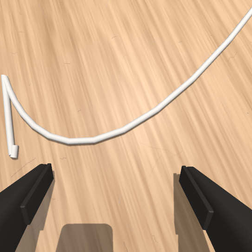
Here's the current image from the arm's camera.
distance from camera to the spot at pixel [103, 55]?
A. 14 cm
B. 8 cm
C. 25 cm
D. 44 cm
A. 14 cm
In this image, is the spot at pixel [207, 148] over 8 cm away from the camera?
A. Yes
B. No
A. Yes
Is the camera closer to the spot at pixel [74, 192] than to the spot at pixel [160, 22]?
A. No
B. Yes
B. Yes
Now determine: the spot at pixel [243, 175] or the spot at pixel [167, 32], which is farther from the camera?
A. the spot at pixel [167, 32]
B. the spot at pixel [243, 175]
A. the spot at pixel [167, 32]
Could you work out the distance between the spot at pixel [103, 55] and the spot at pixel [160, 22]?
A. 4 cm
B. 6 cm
B. 6 cm
